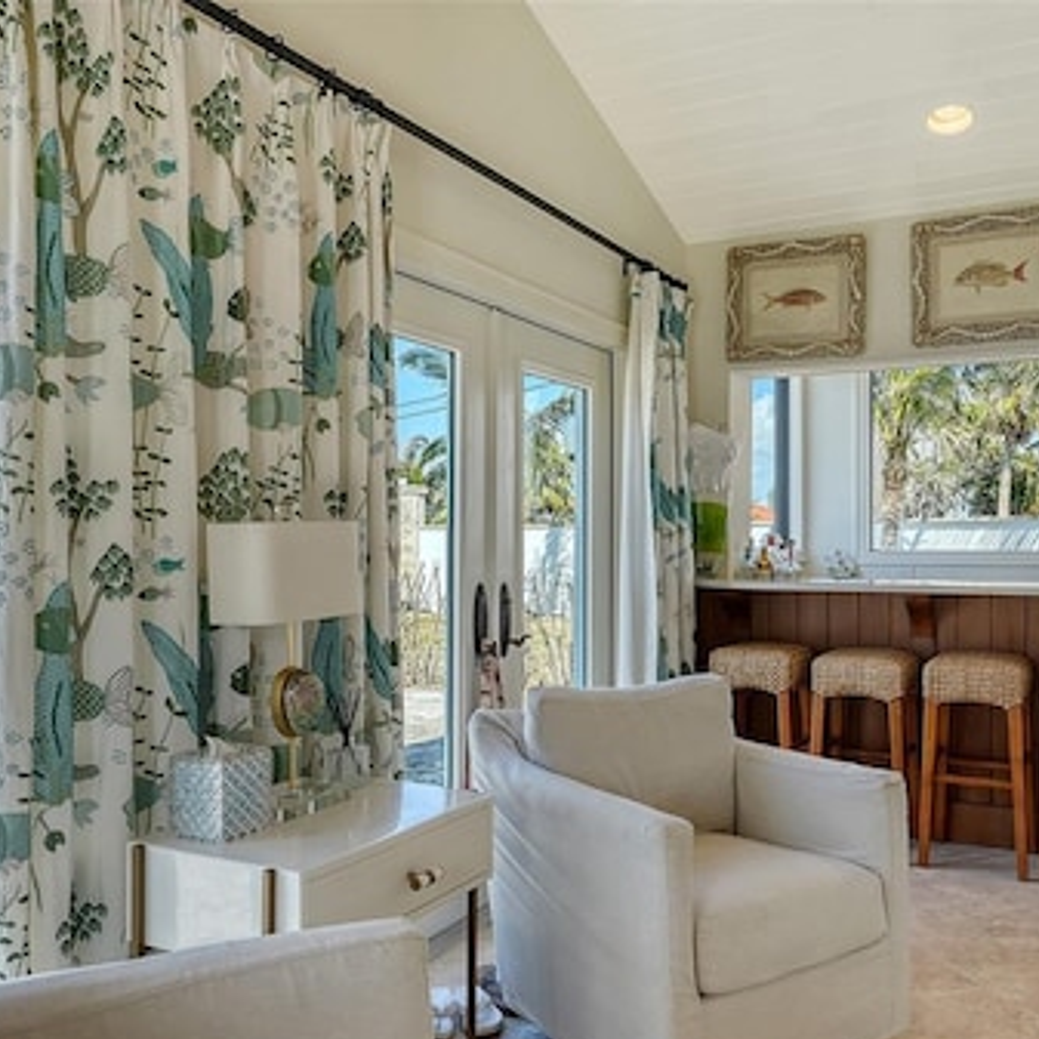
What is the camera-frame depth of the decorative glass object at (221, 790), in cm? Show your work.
Edge pixels: (167, 790), (274, 790)
Real span parallel to the image plane ≈ 19.2 cm
Span in pixels = 274 - 167 = 107 px
Focal length ≈ 1020 px
Depth = focal length × real span / span in pixels = 1020 × 19.2 / 107 = 183.0 cm
